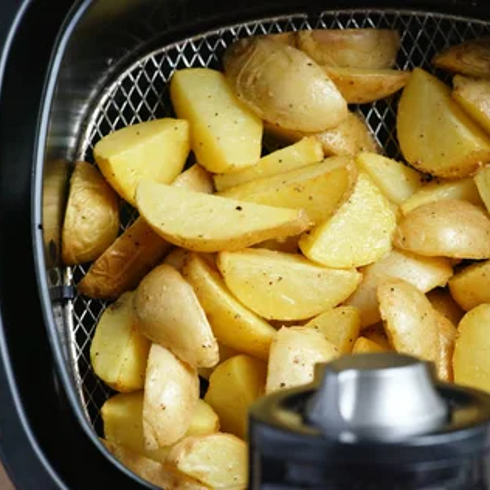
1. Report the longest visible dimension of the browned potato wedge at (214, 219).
6 cm.
